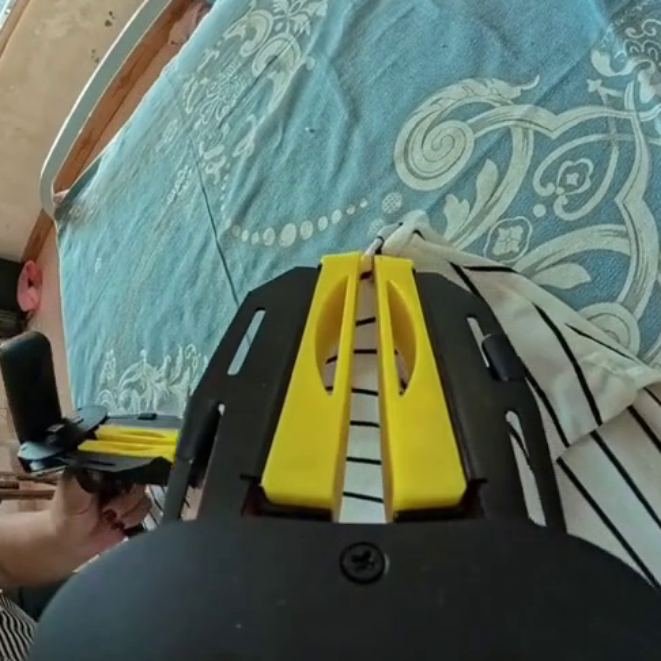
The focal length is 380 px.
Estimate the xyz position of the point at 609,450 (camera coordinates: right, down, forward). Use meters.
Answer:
(0.187, 0.090, 0.213)

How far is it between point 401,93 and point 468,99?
3.07 inches

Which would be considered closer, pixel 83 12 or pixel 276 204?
pixel 276 204

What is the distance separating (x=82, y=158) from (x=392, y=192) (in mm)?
4272

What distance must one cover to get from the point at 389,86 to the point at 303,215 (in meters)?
0.17

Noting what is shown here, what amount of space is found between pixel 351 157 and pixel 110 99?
3.83 metres

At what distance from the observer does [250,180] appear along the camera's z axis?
46.1 cm

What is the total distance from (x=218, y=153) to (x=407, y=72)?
0.31 m

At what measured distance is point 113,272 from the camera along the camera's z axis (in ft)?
2.24

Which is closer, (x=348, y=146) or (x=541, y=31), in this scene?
(x=541, y=31)

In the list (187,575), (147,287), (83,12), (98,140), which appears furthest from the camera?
(98,140)

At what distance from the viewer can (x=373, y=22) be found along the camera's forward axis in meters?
0.36

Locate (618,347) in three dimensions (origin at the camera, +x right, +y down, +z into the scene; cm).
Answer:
(19.5, 1.9, 21.6)

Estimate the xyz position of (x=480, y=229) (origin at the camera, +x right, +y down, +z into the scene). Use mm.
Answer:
(122, -80, 284)

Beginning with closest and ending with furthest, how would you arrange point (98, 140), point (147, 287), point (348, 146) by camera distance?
point (348, 146) → point (147, 287) → point (98, 140)

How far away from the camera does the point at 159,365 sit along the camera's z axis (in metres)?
0.55

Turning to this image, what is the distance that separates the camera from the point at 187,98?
23.94 inches

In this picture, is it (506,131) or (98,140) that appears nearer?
(506,131)

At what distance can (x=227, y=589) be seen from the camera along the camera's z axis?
0.05m

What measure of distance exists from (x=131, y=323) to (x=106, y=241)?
0.813ft

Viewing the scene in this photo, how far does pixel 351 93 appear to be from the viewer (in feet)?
1.23

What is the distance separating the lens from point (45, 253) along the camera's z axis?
12.893ft

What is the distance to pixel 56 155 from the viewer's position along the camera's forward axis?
76.2cm
